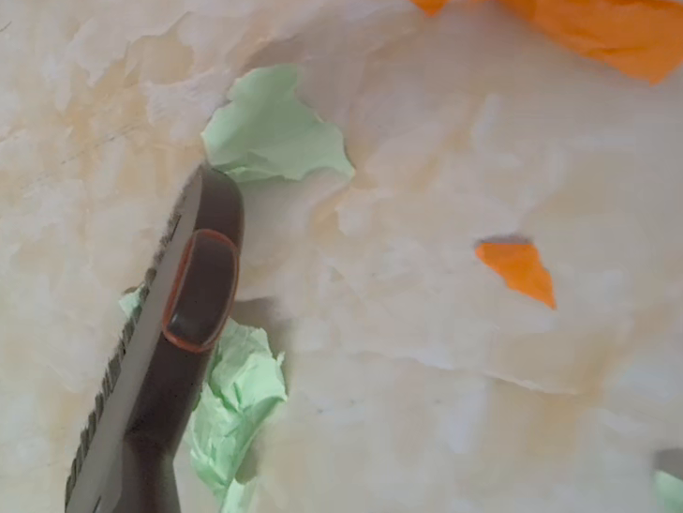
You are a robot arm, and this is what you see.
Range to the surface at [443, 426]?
~23.8 centimeters.

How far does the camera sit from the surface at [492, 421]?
~23.5 centimeters.

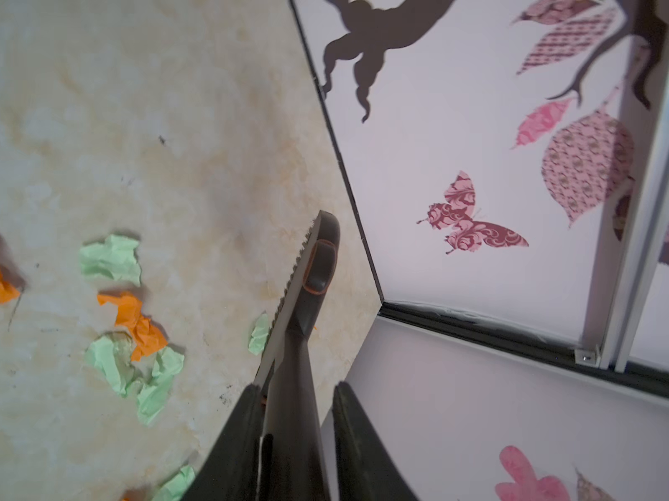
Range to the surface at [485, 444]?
~57.0 centimeters.

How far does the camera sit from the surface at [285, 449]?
~6.7 centimeters.

